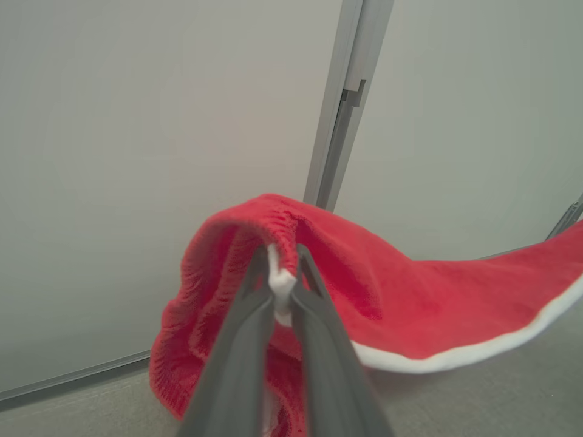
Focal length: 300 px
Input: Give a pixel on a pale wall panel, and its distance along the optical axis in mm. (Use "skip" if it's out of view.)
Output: column 80, row 152, 280 mm
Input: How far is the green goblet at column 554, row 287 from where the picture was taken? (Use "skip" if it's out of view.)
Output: skip
